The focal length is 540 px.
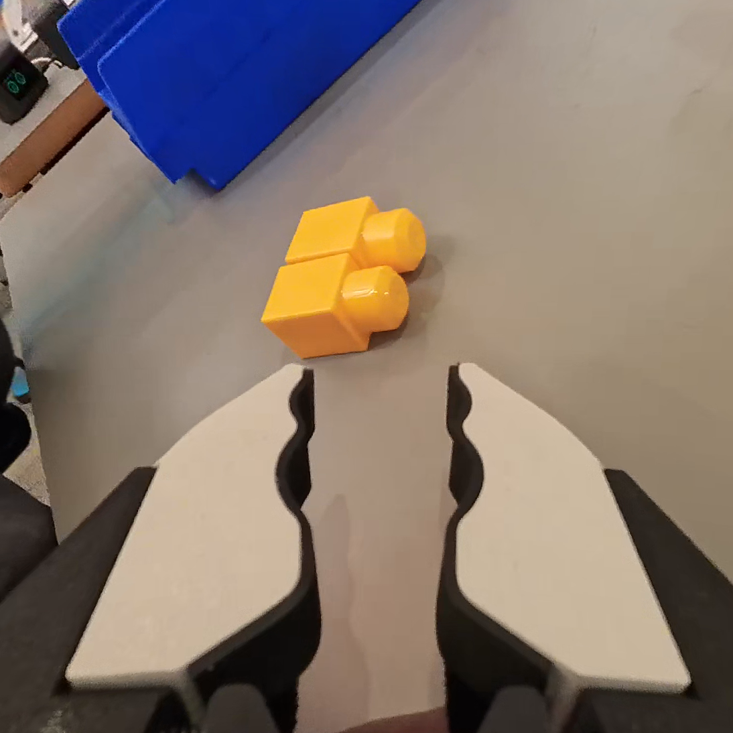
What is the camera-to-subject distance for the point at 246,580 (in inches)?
2.80

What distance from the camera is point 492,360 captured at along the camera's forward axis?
208 millimetres

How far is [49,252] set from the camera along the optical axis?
51.6 cm

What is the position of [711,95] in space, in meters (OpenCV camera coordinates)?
(0.141, -0.108, 0.226)

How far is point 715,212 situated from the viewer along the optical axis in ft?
0.639

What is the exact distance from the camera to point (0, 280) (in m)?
2.863

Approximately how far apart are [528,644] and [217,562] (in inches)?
1.67

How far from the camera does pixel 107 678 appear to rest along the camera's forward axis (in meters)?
0.059

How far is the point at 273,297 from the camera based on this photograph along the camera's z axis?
0.807 feet

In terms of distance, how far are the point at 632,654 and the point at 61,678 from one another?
66mm

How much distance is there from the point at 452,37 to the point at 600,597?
374 mm

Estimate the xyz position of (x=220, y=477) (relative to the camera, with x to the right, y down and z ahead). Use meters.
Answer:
(-0.024, 0.019, 0.090)

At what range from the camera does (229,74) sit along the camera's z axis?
1.195 feet

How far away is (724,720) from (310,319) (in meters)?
0.196

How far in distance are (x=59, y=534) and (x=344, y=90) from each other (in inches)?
13.11

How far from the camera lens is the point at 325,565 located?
19.4cm

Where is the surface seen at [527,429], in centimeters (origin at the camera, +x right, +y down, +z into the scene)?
(3.1, 1.3, 10.1)
